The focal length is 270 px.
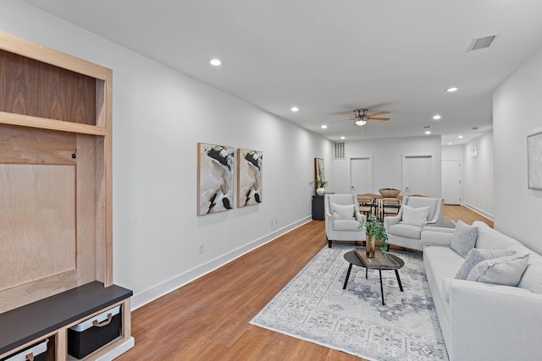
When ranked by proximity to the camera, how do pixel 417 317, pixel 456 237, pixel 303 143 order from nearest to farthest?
1. pixel 417 317
2. pixel 456 237
3. pixel 303 143

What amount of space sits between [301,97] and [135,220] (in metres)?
3.03

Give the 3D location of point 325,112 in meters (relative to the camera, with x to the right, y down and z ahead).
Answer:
(1.11, -1.38, 5.39)

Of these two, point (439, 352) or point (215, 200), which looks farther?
point (215, 200)

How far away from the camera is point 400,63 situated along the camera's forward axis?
297 cm

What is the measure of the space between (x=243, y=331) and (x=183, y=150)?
7.17 feet

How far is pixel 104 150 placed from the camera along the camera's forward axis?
2227 mm

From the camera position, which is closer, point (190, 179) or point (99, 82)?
point (99, 82)

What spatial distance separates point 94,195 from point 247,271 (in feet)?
7.44

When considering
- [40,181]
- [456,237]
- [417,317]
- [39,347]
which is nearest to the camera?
[39,347]

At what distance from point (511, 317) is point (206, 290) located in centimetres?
282

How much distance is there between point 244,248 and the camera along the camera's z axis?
4598 millimetres

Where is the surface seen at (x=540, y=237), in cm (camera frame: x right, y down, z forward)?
(255, 54, 251)

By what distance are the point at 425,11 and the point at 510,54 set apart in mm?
1475

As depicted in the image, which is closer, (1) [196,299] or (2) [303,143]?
(1) [196,299]

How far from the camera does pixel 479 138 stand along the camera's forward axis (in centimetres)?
875

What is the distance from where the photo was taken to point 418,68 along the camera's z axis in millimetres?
3076

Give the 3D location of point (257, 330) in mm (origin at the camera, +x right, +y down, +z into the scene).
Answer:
(-127, 1362, 2410)

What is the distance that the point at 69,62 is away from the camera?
1.97 m

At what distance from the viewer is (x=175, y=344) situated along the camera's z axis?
7.26ft

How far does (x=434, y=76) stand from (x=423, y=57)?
2.32ft

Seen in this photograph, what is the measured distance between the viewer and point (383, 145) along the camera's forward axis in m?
9.23

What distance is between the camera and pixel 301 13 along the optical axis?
6.72ft
